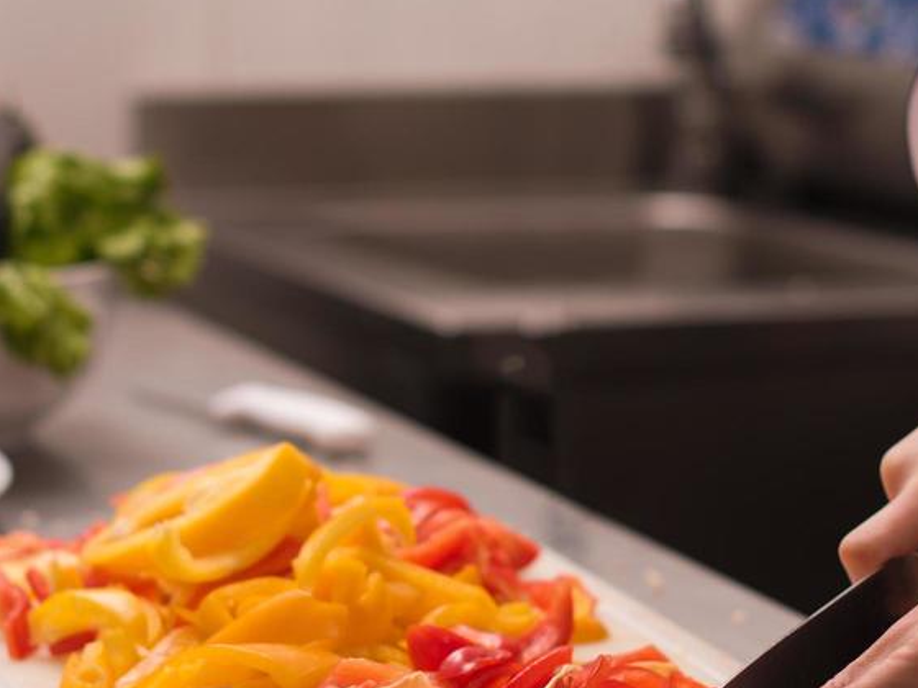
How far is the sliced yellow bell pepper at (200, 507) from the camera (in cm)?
103.8
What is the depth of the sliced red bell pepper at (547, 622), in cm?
106.9
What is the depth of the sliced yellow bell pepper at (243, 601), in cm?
101.9
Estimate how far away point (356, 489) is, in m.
1.118
